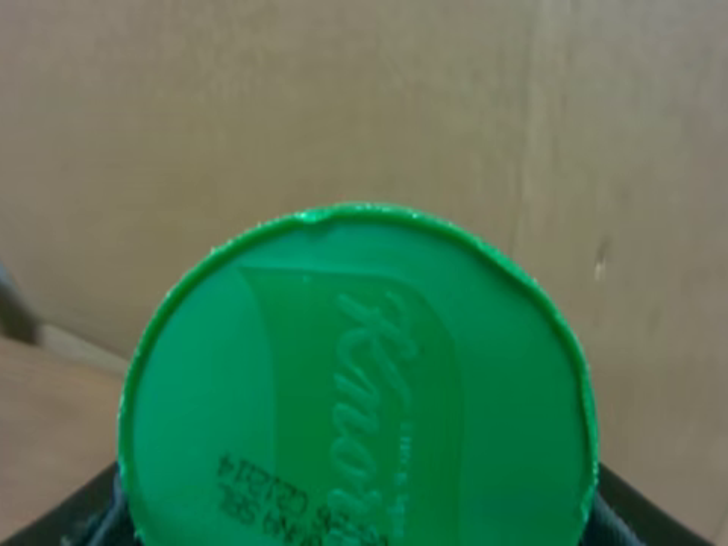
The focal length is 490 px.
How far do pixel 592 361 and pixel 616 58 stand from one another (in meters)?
0.162

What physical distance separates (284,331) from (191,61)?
276 mm

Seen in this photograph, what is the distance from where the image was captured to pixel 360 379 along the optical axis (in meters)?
0.064

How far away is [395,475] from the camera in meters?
0.064

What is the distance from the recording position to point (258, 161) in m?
0.308

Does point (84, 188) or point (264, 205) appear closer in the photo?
point (264, 205)

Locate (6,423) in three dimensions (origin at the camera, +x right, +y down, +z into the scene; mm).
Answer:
(-361, 153, 500)

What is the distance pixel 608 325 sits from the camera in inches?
10.22

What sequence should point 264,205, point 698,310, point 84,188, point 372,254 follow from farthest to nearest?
point 84,188 → point 264,205 → point 698,310 → point 372,254

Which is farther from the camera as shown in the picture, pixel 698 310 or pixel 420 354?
pixel 698 310

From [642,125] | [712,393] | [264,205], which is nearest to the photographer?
[642,125]

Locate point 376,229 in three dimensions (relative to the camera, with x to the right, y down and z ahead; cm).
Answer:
(0.2, -0.6, 6.4)

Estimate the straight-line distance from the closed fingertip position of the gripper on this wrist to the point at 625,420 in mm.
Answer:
253

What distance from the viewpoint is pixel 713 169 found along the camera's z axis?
0.659ft

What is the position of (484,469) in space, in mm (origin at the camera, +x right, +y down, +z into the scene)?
(16, 26, 64)

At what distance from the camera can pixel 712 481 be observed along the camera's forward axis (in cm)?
28.5

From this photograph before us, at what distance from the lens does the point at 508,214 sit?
0.251 m

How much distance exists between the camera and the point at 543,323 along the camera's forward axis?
64 millimetres

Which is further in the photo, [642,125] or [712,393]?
[712,393]

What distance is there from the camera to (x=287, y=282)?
0.064 meters

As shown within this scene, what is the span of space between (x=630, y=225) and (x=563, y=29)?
93 mm

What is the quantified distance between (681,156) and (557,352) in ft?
0.612

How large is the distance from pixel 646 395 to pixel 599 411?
31 millimetres

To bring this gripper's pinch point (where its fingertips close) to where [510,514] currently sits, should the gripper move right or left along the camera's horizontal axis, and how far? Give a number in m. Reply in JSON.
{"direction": "right", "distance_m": 0.018}

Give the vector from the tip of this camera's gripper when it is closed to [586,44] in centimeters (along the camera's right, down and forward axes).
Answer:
(8.9, -12.7, 10.2)

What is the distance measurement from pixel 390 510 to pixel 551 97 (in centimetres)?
20.0

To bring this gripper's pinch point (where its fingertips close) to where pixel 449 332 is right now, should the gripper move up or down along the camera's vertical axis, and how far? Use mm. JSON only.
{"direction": "up", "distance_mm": 27}
